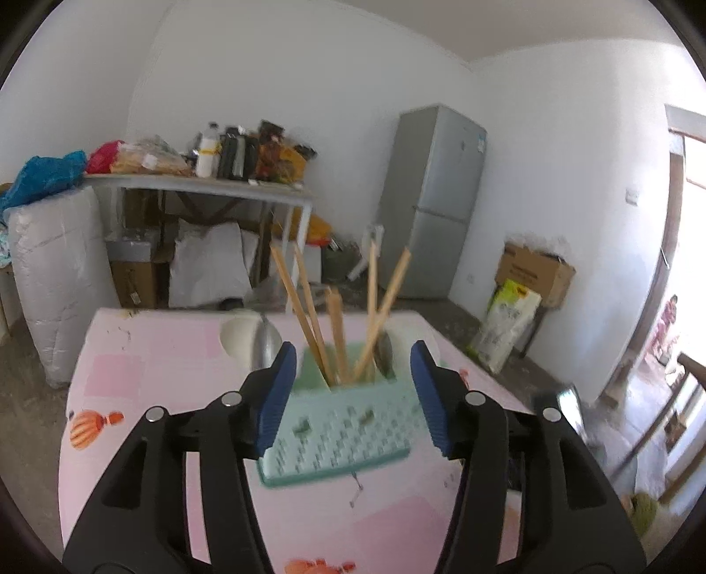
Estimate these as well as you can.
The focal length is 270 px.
Question: how far between the mint-green utensil holder at pixel 340,424 and the cluttered shelf at pixel 199,186
Tell me briefly.
Answer: Just about 0.99 metres.

Question: How far off is the mint-green utensil holder at pixel 340,424 from whoever took this picture? Tell me briefly.
Answer: Close to 0.23 metres.

Question: Identify whichever of the cluttered shelf at pixel 199,186 and the grey fridge at pixel 437,199 lies farther from the camera. Tell me briefly.
Answer: My answer is the grey fridge.

Question: Can you tell how far the spot at 272,115 is from the camera? Tell me briefly.
Answer: It's 1.86 metres away.

